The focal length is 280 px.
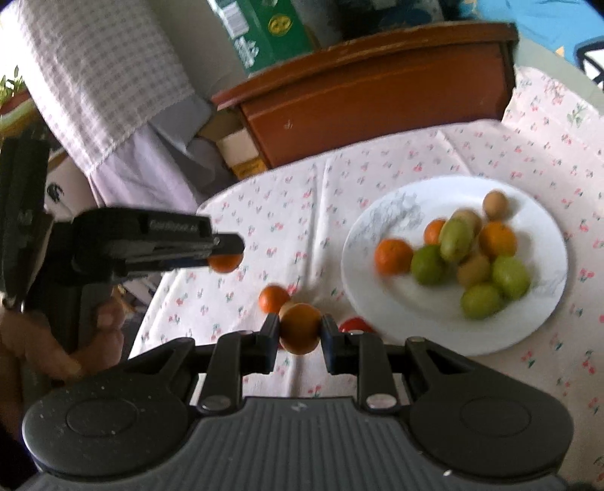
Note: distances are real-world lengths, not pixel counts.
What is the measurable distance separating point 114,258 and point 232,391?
11.7cm

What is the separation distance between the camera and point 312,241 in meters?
0.30

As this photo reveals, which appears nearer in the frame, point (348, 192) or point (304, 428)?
point (304, 428)

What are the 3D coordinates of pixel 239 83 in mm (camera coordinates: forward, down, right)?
(358, -254, -87)

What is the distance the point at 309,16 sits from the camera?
0.30 meters

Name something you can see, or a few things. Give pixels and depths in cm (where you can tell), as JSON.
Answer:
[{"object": "red tomato", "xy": [352, 324]}, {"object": "white plate", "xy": [378, 301], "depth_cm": 20.3}, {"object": "checked cloth", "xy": [105, 75], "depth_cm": 40.3}, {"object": "small orange fruit", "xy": [300, 327], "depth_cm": 13.2}, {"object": "tangerine", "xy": [225, 263], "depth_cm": 19.3}]

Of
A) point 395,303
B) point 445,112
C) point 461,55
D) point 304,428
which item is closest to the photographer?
point 304,428

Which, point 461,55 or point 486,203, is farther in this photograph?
point 461,55

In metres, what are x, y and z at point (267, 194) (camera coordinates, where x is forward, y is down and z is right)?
(0.419, -0.089, -0.046)

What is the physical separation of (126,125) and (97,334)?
54.4 centimetres

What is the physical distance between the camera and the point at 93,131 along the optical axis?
45.8 cm

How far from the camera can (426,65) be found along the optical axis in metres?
0.30

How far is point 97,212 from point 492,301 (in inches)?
9.14

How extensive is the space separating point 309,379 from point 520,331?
152mm

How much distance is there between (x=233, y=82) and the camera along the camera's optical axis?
72.6cm

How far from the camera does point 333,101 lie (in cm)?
37.0

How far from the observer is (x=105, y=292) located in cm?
13.9

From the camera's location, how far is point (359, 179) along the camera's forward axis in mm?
348
